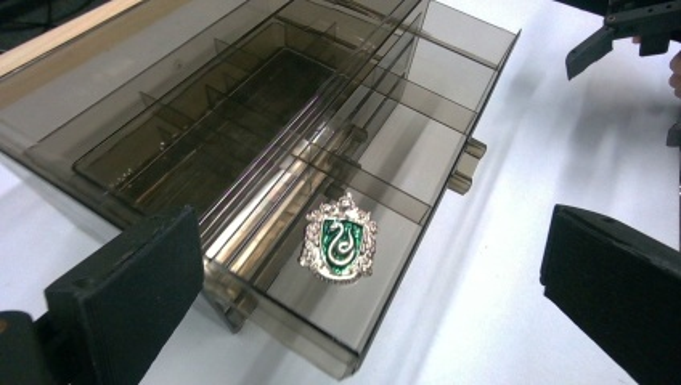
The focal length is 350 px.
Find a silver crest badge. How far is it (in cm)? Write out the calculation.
Location: (339, 247)
Endpoints: (332, 282), (349, 194)
Apparent size = √((349 - 332)² + (282 - 194)²) = 90 px
True size ≈ 3.9 cm
Depth = focal length × true size / apparent size = 350 × 3.9 / 90 = 15.2 cm
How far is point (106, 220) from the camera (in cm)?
12.3
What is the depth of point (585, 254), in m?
0.076
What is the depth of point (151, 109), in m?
0.225
